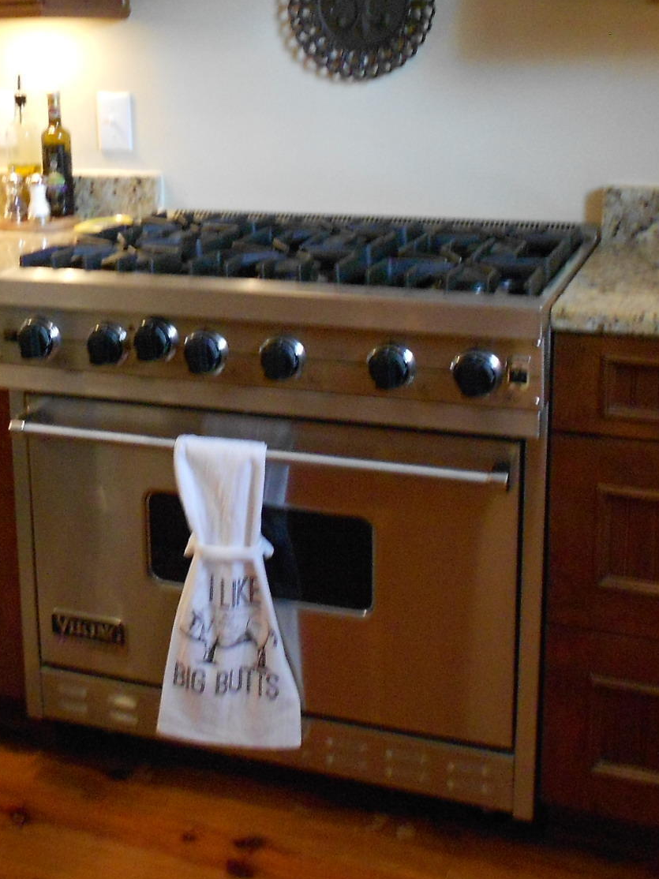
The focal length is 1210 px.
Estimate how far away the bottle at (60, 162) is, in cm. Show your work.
Edges: (51, 92), (62, 216)
Actual size ≈ 27.4 cm
Size in the image = √((62 − 51)² + (216 − 92)²) = 124 px
Distance = focal length × actual size / size in the image = 1210 × 27.4 / 124 = 267.4 cm
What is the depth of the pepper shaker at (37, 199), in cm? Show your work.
Edges: (39, 173), (40, 225)
Actual size ≈ 11.4 cm
Size in the image = √((40 − 39)² + (225 − 173)²) = 52 px
Distance = focal length × actual size / size in the image = 1210 × 11.4 / 52 = 265.3 cm
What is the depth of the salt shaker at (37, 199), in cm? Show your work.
Edges: (39, 173), (40, 225)
Actual size ≈ 11.3 cm
Size in the image = √((40 − 39)² + (225 − 173)²) = 52 px
Distance = focal length × actual size / size in the image = 1210 × 11.3 / 52 = 262.9 cm
